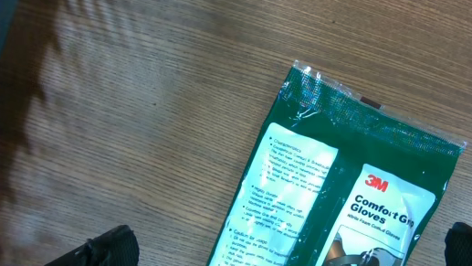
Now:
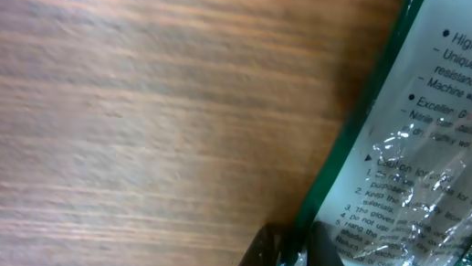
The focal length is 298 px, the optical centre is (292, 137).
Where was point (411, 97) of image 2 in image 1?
moved
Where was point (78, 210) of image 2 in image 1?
out of view
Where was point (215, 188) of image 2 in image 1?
out of view
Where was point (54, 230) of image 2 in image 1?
out of view
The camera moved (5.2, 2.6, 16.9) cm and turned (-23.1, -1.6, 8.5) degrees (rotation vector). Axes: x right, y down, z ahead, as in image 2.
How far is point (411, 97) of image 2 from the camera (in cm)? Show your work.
Same point in image 1: it moved, so can't triangulate
Depth by eye ≈ 7.5 cm
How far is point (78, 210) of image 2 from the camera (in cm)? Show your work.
Same point in image 1: out of view, so can't triangulate
Depth by eye ≈ 8.9 cm
